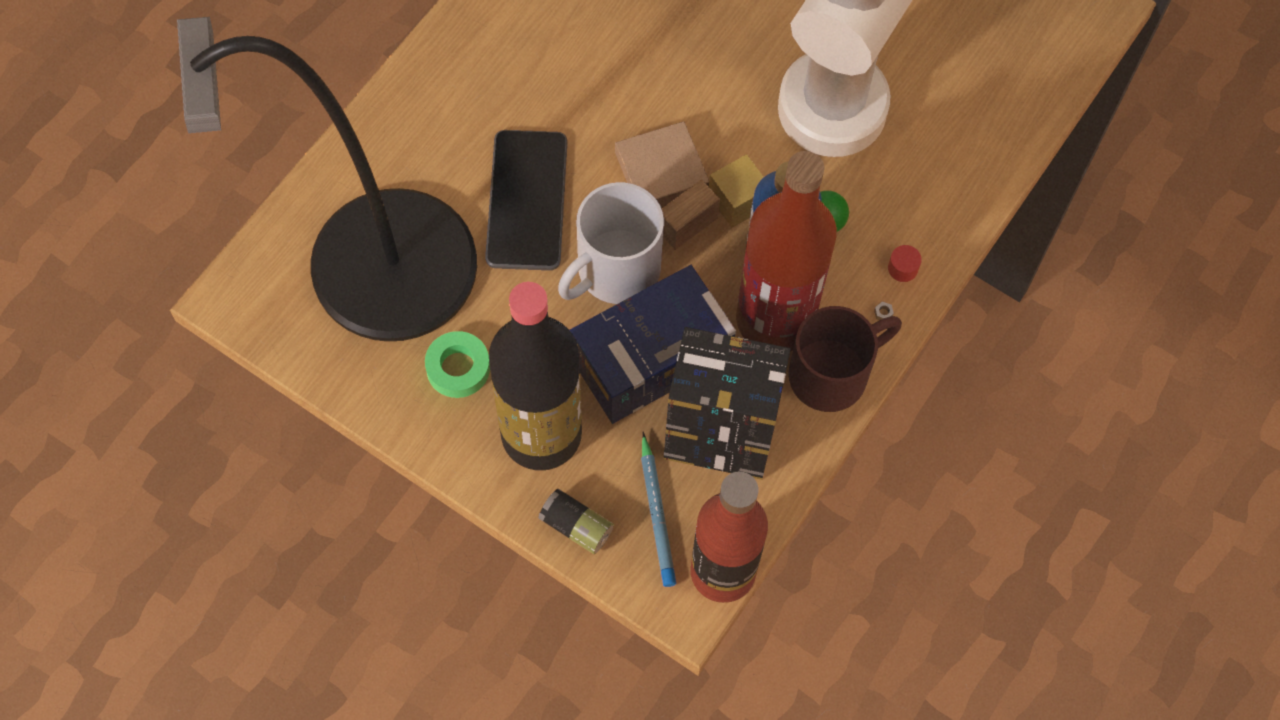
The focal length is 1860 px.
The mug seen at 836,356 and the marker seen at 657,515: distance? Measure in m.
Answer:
0.24 metres
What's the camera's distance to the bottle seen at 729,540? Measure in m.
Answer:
1.53 metres
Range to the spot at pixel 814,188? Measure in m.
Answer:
1.51 metres
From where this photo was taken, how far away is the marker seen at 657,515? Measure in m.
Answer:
1.69 metres
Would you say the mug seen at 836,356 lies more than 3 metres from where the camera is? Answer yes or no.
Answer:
no
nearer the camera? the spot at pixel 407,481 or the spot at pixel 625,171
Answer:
the spot at pixel 625,171
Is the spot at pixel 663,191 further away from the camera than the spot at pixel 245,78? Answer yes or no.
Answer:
no
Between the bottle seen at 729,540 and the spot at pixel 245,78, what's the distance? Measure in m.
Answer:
1.48 metres
